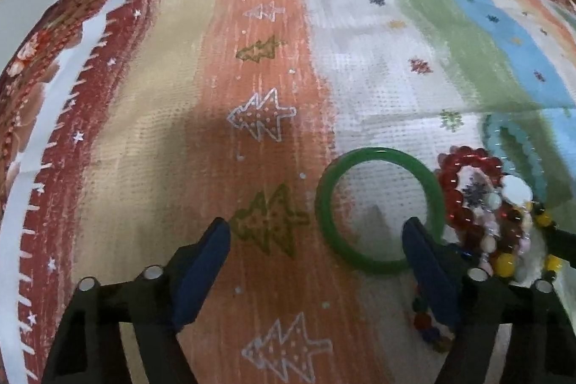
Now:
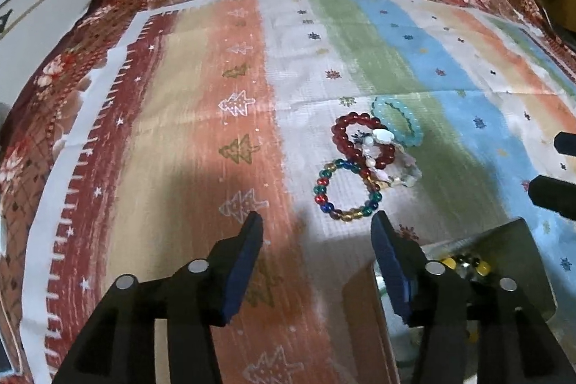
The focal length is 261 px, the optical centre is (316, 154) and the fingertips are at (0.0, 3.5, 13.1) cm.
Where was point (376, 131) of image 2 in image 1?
[503, 185]
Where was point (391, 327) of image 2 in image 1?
out of view
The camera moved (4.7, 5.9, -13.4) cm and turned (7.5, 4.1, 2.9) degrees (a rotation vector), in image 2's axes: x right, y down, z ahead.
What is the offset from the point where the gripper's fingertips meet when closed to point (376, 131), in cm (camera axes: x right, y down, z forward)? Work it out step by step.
Match in image 1: (503, 185)
Lens distortion: too large to triangulate
Depth by eye ≈ 26.7 cm
Right of the camera ≈ 6.3 cm
Down from the camera ≈ -2.4 cm
Offset = (right, down, depth) − fingertips = (6.3, -2.4, 26.7) − (0.0, 3.5, 13.1) = (6.3, -5.9, 13.6) cm
Would closing now pinch that exact spot? no
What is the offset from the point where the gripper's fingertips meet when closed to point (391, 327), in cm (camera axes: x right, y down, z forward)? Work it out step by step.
Match in image 1: out of view, so can't triangulate
Depth by eye ≈ 16.2 cm
Right of the camera ≈ 5.8 cm
Down from the camera ≈ 13.2 cm
Offset = (right, down, depth) − fingertips = (5.8, 13.2, 16.2) − (0.0, 3.5, 13.1) = (5.8, 9.7, 3.1) cm
Would closing now pinch that exact spot? no
